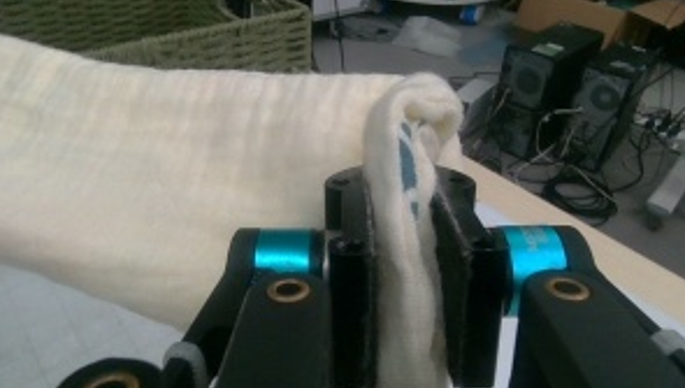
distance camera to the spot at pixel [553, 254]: 79mm
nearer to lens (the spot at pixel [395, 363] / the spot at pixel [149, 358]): The spot at pixel [395, 363]
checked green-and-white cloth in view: N
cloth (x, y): [84, 168]
